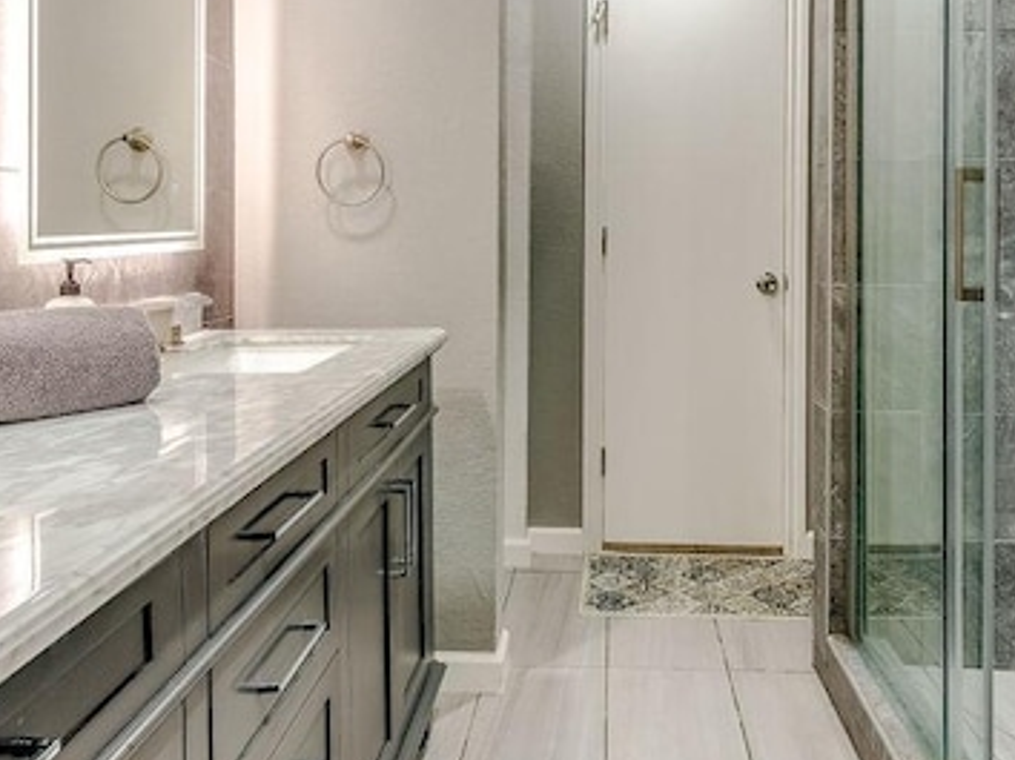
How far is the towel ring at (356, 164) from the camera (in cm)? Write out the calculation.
Edges: (313, 171), (389, 171)
Actual size ~ 18.9 cm
Apparent size = 389 - 313 = 76 px
Focal length ~ 1020 px
Distance from the camera = focal length * actual size / apparent size = 1020 * 18.9 / 76 = 253.7 cm
